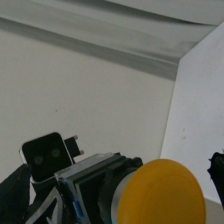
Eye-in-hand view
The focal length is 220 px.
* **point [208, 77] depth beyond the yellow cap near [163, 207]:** 57 cm.
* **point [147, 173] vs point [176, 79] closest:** Point [147, 173].
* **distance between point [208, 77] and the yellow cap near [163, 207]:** 63 cm.
